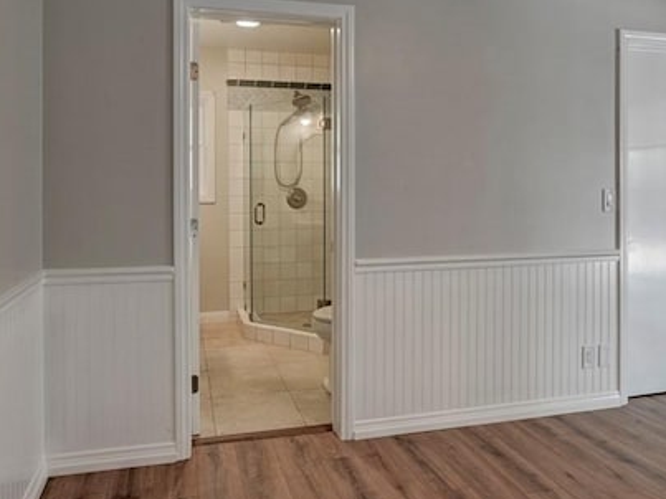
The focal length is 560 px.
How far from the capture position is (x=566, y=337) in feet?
10.3

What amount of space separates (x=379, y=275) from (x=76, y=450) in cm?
157

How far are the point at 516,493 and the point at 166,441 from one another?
1.51 metres

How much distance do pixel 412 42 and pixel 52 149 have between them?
5.74 feet

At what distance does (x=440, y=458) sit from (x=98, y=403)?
5.07 feet

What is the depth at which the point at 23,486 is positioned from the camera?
2069 mm

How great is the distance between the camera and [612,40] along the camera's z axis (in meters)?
3.07

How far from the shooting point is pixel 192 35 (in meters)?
2.52

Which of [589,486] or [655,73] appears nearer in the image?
[589,486]

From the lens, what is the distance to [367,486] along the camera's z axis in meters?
2.37

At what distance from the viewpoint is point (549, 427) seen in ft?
9.80

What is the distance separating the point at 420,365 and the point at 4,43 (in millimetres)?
2282

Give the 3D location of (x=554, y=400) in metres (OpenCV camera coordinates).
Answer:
(1.20, 0.81, 3.14)

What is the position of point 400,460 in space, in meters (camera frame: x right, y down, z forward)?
(0.30, 0.94, 2.61)

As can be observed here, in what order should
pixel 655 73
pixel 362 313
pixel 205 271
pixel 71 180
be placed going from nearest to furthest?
pixel 71 180, pixel 362 313, pixel 655 73, pixel 205 271

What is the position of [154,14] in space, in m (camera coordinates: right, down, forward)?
(-0.79, -1.05, 2.40)

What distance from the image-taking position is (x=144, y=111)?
2.42 meters

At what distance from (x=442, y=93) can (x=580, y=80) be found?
32.9 inches

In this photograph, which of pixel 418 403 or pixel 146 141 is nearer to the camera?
pixel 146 141

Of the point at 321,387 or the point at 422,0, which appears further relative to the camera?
the point at 321,387

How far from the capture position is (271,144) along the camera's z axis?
499 centimetres

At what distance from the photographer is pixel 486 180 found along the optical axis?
2920 millimetres

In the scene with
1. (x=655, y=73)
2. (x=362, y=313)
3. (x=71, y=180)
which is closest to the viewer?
(x=71, y=180)
